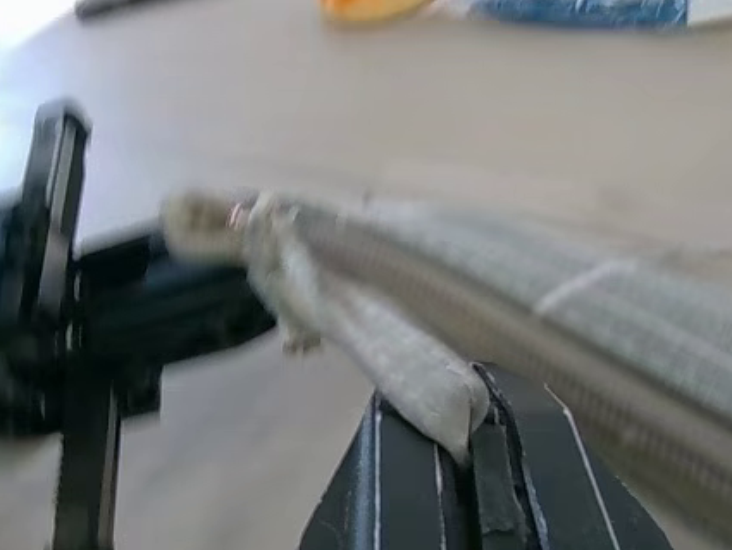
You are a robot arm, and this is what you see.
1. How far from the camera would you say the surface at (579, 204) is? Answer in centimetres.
31.2 cm
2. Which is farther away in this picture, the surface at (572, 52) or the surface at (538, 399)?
the surface at (572, 52)
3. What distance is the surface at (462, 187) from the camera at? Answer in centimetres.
34.2 cm
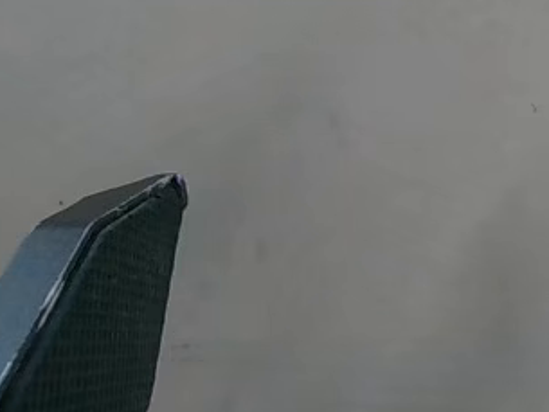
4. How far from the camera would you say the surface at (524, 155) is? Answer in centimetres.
16.6 cm
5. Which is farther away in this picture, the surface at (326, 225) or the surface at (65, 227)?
the surface at (326, 225)
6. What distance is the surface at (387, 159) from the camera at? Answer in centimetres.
16.0 cm
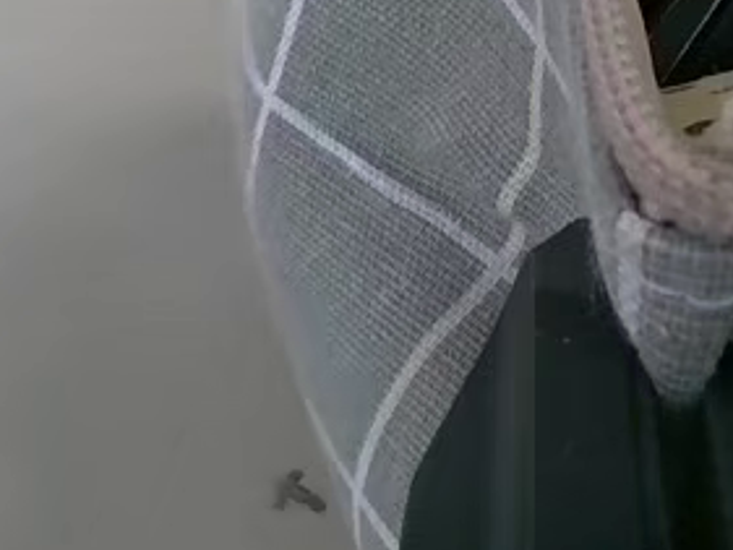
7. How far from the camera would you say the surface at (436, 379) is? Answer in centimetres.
11.6 cm
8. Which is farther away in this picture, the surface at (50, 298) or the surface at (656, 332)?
the surface at (50, 298)
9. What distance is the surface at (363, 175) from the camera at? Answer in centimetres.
12.0 cm
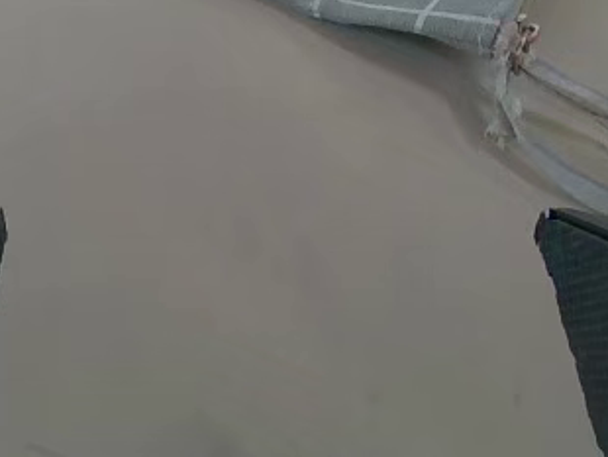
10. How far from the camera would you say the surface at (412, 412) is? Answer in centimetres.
15.4 cm
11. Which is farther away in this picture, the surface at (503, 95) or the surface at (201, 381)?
the surface at (503, 95)
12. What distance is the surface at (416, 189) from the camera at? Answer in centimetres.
20.0 cm
